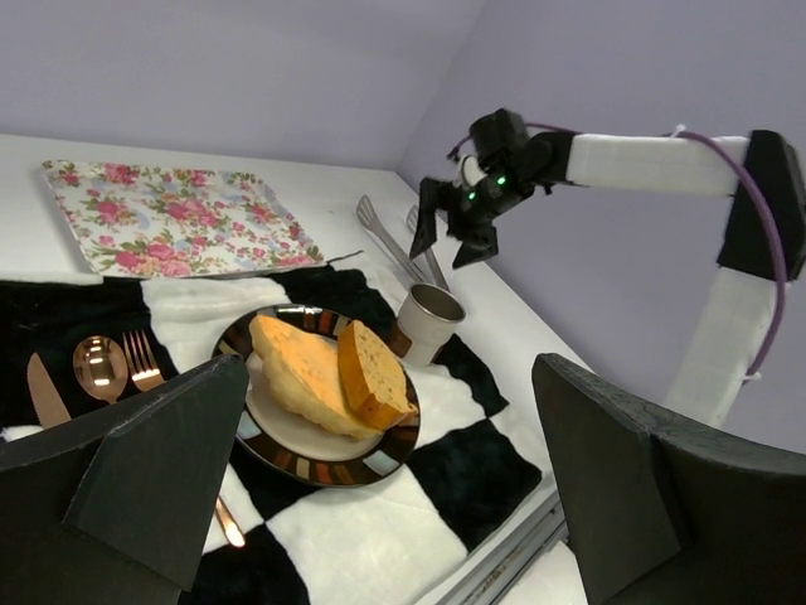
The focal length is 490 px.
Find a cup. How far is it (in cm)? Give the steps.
Location: (430, 315)
Edges: (400, 308), (446, 341)
Span in the image = √((446 - 400)² + (341 - 308)²) = 57 px
Actual span ≈ 6.9 cm
Distance = focal length · actual span / span in the image = 490 · 6.9 / 57 = 59.3 cm
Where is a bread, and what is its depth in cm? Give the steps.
Location: (373, 378)
Edges: (350, 323), (391, 425)
Span in the image = √((391 - 350)² + (425 - 323)²) = 110 px
Actual span ≈ 11.2 cm
Distance = focal length · actual span / span in the image = 490 · 11.2 / 110 = 49.9 cm
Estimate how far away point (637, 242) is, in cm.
80.8
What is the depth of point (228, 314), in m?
0.522
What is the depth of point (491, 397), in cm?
63.2
